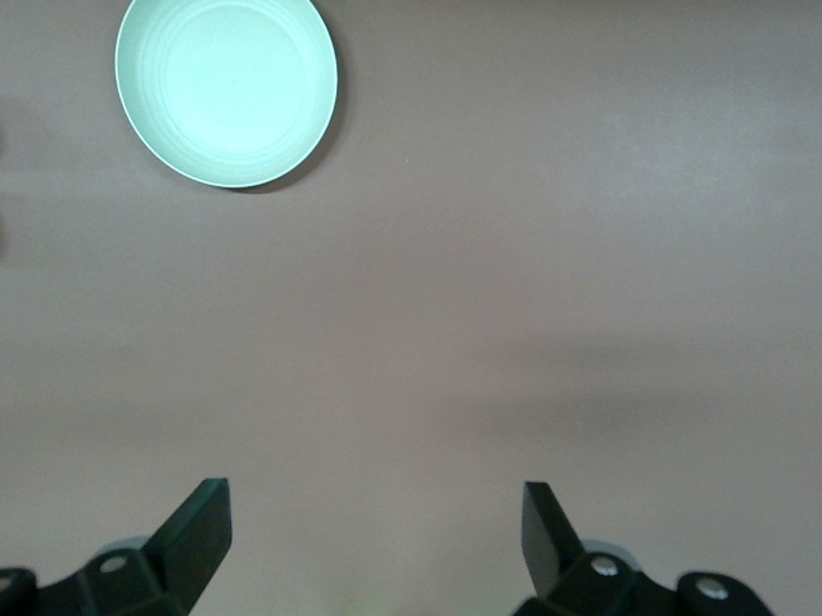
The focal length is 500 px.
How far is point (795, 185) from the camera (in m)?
0.576
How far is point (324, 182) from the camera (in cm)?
55.6
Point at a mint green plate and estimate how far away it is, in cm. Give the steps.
Location: (226, 82)
Edges: (120, 93), (335, 93)
Size in pixels = 335 - 120 = 215 px
True size: about 22.3 cm
Distance from the camera = focal length * true size / size in pixels = 500 * 22.3 / 215 = 51.9 cm
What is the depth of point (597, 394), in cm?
60.9
